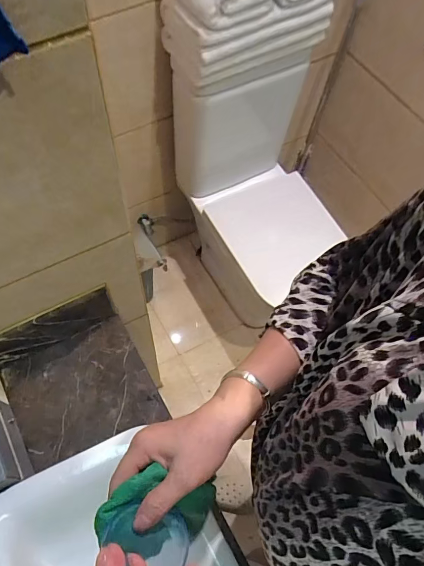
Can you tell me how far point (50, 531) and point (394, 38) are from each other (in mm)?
1632

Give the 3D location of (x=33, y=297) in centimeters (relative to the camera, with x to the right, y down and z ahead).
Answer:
(-32.0, 3.3, 65.9)

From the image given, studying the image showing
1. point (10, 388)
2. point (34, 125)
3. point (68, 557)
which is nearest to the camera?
point (34, 125)

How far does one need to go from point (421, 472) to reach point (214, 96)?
3.422ft

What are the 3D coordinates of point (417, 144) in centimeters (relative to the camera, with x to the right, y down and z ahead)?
(73.7, -47.0, 161.3)

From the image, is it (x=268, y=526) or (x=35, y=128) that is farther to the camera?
(x=35, y=128)

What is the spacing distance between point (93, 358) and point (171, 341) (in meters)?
0.764

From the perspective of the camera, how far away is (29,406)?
70.6 centimetres

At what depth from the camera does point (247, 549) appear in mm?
1108

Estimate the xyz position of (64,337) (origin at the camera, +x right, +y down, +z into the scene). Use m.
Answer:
(-0.314, 0.122, 0.775)

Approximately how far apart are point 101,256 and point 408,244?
0.504 meters

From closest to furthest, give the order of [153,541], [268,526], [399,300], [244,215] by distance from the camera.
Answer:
[399,300], [153,541], [268,526], [244,215]

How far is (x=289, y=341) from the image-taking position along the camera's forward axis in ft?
1.259

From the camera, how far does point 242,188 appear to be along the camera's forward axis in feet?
4.521

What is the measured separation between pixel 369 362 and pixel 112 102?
1.150m

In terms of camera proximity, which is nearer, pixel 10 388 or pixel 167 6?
pixel 10 388

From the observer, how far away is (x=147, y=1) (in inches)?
43.47

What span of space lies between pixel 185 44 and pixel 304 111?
745 mm

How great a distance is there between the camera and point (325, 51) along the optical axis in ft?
4.767

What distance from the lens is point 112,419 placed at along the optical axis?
0.701 m

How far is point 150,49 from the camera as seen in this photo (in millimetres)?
1116

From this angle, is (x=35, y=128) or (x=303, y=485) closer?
(x=303, y=485)

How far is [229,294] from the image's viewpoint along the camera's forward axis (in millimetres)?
1602
